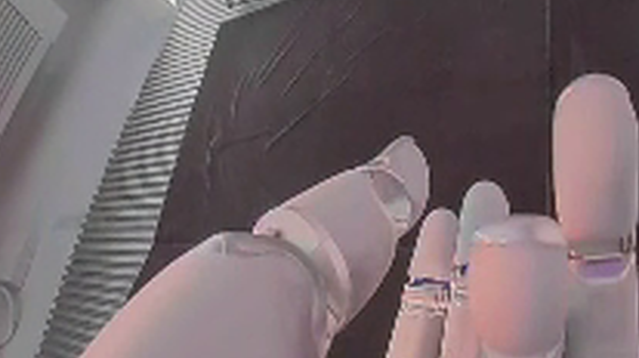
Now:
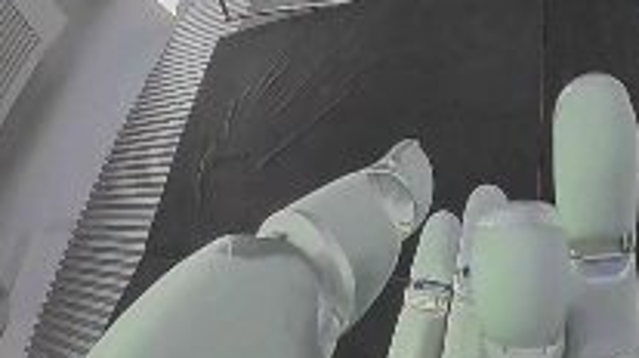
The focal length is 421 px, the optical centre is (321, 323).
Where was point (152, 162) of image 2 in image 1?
[159, 150]
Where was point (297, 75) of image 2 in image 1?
[302, 55]
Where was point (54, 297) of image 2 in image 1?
[66, 292]
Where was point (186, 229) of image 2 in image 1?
[196, 216]
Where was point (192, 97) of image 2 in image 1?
[197, 84]
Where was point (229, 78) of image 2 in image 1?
[233, 63]
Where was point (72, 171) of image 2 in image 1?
[79, 165]
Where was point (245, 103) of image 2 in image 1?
[251, 86]
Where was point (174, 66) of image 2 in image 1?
[177, 54]
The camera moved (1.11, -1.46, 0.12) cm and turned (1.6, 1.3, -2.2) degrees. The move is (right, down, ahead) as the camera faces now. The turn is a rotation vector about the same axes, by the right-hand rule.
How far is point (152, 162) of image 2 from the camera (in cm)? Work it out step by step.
Match in image 1: (159, 150)
Lens distortion: too large to triangulate
Depth: about 133.8 cm
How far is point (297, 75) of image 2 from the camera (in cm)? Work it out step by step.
Match in image 1: (302, 55)
Lens distortion: too large to triangulate
Depth: about 114.3 cm
